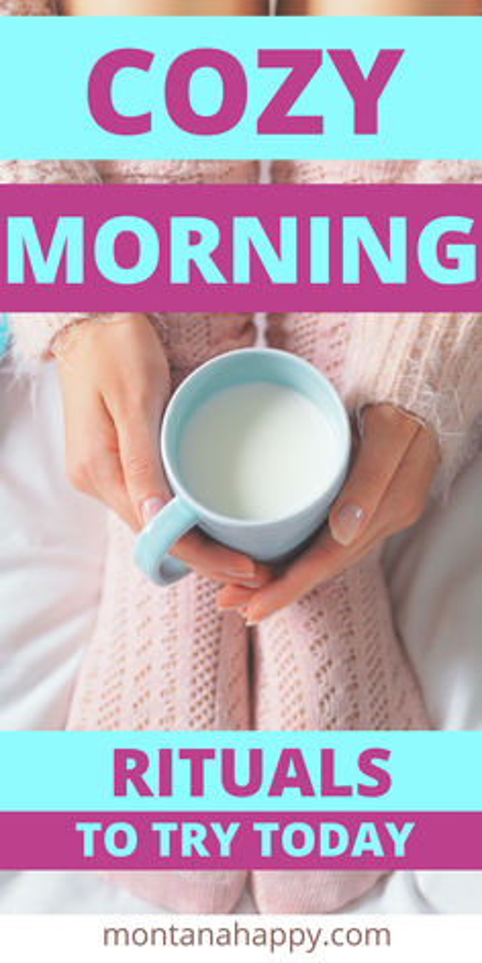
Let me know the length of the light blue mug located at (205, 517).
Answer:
0.115 meters.
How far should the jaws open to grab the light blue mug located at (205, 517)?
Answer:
0.082 meters.
